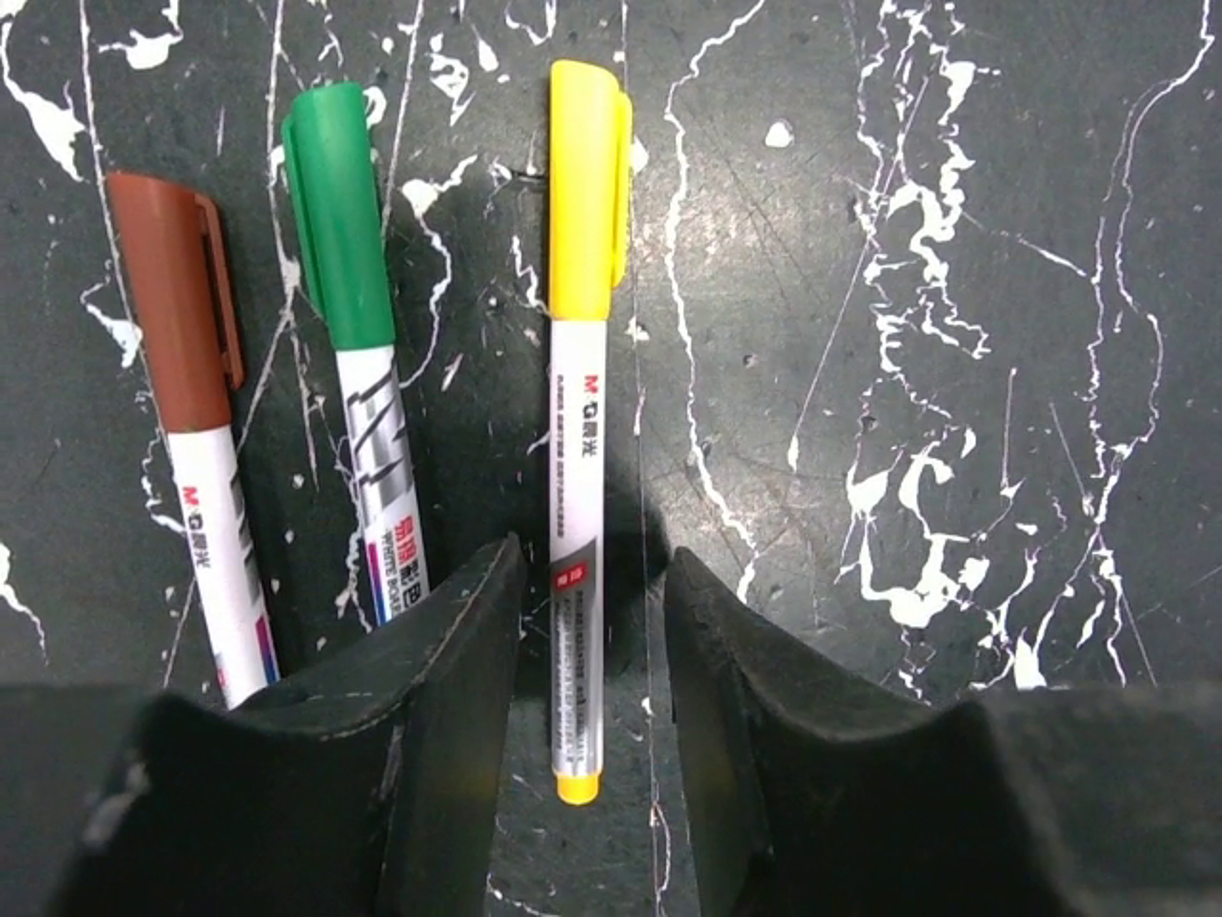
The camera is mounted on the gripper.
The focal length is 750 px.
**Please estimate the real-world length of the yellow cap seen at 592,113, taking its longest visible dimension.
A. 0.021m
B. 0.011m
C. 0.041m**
C

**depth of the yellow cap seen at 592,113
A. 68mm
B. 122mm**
B

